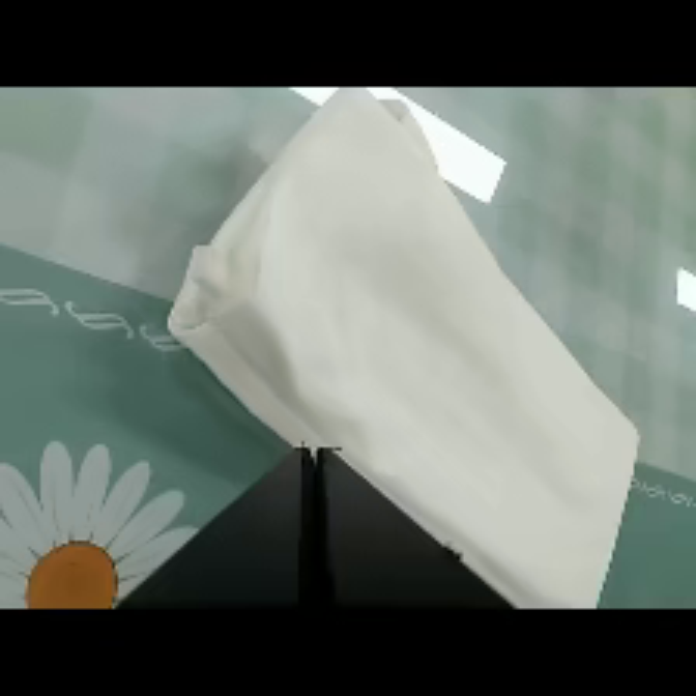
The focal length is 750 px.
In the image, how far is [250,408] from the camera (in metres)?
0.362

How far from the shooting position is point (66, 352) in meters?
0.316

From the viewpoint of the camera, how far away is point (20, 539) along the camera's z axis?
0.296m

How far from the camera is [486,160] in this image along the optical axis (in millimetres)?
492

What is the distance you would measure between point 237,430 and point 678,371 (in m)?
0.412

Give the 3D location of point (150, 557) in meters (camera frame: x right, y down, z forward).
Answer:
(-0.076, 0.087, 0.328)

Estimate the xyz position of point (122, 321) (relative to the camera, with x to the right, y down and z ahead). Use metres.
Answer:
(-0.090, -0.017, 0.332)

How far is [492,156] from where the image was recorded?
496 mm

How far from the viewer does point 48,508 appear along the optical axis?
30.4 cm

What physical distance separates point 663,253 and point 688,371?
100 mm

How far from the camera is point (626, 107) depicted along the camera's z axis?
1.964 feet

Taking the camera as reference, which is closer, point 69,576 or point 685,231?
point 69,576

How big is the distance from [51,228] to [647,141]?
1.633 feet

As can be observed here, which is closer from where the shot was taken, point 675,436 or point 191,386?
point 191,386

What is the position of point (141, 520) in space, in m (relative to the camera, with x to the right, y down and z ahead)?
(-0.080, 0.070, 0.327)

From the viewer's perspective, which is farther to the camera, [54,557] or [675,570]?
[675,570]

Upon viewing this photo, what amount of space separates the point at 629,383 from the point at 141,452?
1.275 ft

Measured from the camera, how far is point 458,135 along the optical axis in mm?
478

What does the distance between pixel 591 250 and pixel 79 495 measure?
16.09 inches

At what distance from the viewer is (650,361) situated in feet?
1.916
